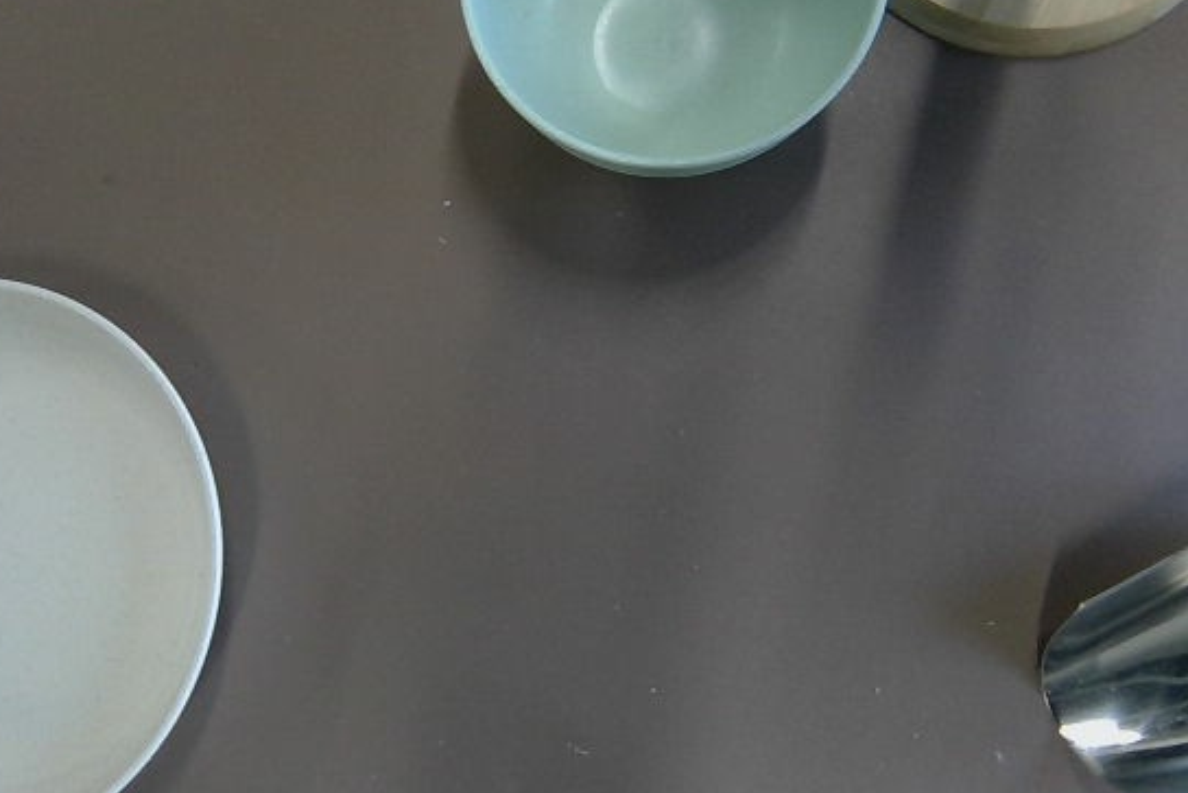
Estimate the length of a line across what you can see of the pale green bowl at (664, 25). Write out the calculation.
True span ≈ 12.7 cm
Edge pixels: (468, 29), (876, 29)
Span in pixels = 876 - 468 = 408 px
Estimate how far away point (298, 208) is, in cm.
37.8
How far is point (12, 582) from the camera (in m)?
0.369
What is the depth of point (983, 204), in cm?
35.7
